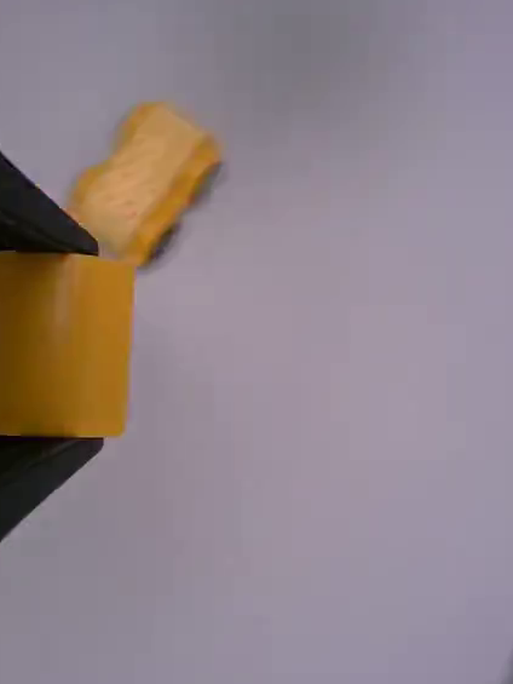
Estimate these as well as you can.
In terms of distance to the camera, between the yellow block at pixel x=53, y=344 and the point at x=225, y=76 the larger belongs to the point at x=225, y=76.
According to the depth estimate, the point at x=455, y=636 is 12.8 inches from the camera.
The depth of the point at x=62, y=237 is 2.9 inches.
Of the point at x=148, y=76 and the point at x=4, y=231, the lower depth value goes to the point at x=4, y=231.
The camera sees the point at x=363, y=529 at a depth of 12.4 inches.
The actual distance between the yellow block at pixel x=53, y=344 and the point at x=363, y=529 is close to 11.4 inches.
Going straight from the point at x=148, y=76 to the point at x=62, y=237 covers 10.9 inches.
